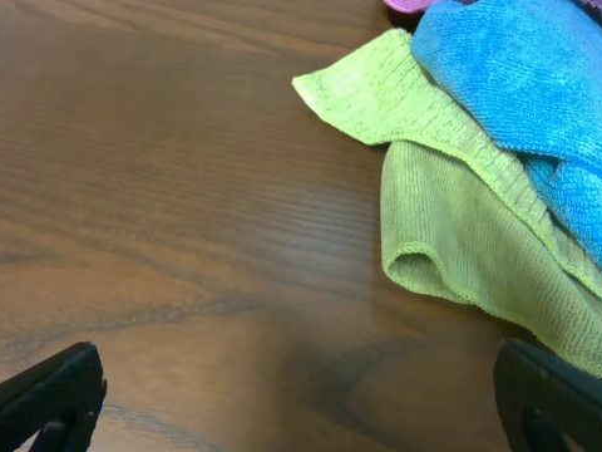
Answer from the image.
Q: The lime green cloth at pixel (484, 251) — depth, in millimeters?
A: Around 196 millimeters.
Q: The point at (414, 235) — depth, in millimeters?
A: Around 180 millimeters.
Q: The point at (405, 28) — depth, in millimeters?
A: Around 307 millimeters.
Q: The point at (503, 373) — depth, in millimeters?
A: Around 94 millimeters.
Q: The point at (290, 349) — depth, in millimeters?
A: Around 185 millimeters.
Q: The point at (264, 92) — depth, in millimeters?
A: Around 265 millimeters.
